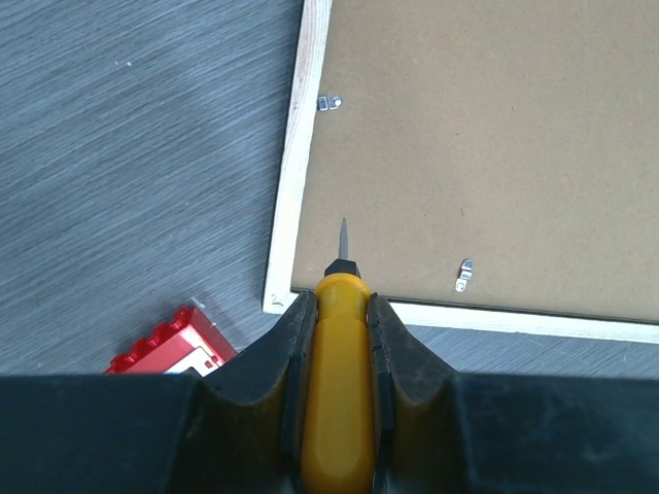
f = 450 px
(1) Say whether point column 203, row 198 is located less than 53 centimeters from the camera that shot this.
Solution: Yep.
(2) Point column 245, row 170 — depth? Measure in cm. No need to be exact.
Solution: 28
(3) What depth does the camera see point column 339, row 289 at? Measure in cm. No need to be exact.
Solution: 13
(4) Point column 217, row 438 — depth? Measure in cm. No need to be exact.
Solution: 3
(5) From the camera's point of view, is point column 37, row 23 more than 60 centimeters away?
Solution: Nope.
